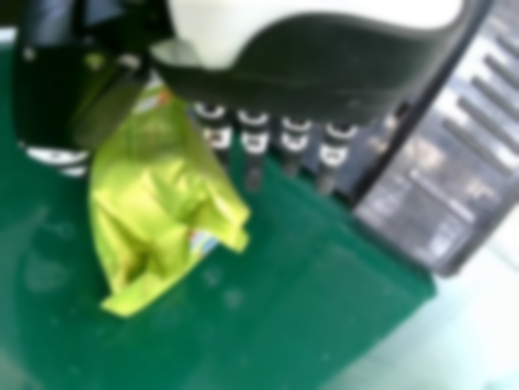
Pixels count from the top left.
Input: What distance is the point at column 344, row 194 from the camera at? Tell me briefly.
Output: About 23.7cm.
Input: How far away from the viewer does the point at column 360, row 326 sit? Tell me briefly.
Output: 13.2cm, roughly.
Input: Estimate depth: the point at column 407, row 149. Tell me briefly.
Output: That's 18.7cm.
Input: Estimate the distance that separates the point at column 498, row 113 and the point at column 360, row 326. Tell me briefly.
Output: Estimated: 15.9cm.
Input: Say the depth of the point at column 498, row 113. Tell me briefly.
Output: Its depth is about 15.7cm.
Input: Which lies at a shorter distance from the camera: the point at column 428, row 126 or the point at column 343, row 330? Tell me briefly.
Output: The point at column 343, row 330 is the nearer one.
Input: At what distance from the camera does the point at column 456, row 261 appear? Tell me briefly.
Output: About 18.7cm.
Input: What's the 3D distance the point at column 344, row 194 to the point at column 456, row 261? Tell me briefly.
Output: Around 10.4cm, point to point.
